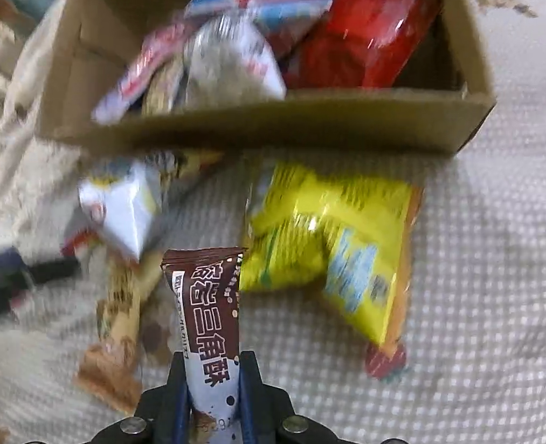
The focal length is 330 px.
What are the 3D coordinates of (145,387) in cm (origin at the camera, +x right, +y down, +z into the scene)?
(-8.0, 10.5, 18.1)

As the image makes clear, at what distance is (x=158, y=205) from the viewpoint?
18.0cm

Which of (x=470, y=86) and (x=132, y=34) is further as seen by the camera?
(x=132, y=34)

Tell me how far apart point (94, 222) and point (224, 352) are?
0.13 m

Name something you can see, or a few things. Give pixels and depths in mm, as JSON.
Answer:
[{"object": "cardboard box", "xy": [281, 127], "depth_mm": 193}, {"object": "brown-and-white snack bar", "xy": [208, 328], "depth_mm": 89}, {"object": "yellow bag", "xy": [329, 238], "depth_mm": 151}, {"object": "red bag", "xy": [367, 41], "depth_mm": 171}]

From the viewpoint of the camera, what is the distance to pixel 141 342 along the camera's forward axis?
0.19m

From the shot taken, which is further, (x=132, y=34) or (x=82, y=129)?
(x=132, y=34)

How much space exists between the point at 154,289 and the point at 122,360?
0.175ft

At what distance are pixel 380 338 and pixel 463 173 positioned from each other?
11.2 cm

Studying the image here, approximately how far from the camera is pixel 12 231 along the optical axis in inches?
11.62

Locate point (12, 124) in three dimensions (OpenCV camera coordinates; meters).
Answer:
(-0.358, -0.161, 0.355)

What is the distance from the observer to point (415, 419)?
0.441 ft

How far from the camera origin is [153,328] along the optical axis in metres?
0.20

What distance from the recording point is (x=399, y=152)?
0.20 m

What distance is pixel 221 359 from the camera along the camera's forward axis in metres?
0.09

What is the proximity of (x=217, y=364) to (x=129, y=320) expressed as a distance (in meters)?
0.12

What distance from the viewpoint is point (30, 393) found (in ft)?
0.63

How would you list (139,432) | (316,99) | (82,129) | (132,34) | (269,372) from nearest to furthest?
(139,432) → (316,99) → (269,372) → (82,129) → (132,34)
